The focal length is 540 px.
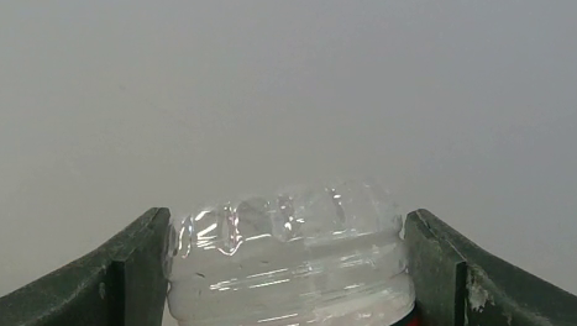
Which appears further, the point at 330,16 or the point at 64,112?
the point at 64,112

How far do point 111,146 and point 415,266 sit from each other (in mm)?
335

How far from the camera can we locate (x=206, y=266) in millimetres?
120

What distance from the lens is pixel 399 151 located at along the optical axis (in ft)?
1.186

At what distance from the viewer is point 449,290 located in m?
0.105

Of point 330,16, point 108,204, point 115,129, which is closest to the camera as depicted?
point 330,16

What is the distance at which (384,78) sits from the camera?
33.3cm

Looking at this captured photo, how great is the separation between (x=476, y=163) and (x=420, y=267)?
245mm

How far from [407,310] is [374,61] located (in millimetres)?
234

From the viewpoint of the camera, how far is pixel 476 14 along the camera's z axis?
0.299m

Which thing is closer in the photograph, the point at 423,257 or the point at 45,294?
the point at 45,294

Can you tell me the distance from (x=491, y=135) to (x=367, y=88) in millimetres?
84

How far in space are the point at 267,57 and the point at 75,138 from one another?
0.181 metres

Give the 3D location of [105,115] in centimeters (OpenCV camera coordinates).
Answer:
(-13.7, -3.6, 40.3)

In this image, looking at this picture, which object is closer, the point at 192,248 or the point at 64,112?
the point at 192,248

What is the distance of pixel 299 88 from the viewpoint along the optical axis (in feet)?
1.153

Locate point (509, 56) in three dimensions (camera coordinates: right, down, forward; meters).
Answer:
(0.128, -0.062, 0.307)

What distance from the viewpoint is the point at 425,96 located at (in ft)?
1.094

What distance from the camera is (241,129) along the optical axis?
14.99 inches

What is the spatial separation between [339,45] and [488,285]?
25.6cm

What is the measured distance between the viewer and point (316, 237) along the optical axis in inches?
4.69

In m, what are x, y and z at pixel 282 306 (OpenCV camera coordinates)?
(-0.001, 0.030, 0.113)

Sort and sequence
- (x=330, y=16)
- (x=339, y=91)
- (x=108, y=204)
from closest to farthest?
(x=330, y=16), (x=339, y=91), (x=108, y=204)
